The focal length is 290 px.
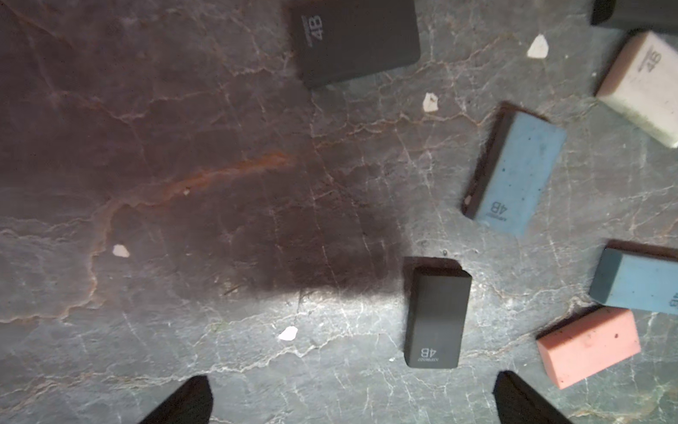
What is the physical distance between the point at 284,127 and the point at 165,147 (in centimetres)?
4.8

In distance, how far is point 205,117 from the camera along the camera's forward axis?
11.9cm

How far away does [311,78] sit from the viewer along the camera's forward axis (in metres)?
0.109

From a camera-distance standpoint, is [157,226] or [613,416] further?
[613,416]

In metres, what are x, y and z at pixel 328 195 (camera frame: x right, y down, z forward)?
(-0.004, -0.006, 0.126)

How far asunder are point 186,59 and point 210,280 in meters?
0.084

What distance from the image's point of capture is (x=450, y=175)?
127 millimetres

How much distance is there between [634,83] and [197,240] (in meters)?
0.189

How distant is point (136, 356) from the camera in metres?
0.137

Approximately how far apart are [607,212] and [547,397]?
9.8 centimetres

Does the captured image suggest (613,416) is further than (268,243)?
Yes

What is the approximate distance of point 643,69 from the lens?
11.1 cm

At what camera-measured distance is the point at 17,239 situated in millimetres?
126

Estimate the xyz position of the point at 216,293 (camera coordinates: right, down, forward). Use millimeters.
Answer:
(-55, 35, 133)

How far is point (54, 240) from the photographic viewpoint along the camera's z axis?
0.126 meters

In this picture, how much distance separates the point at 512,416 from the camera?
0.081 m

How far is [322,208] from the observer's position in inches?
5.01

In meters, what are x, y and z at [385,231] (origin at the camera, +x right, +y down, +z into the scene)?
(0.021, 0.009, 0.130)

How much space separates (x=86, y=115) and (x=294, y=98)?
0.079m

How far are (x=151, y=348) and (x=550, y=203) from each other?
0.196 meters
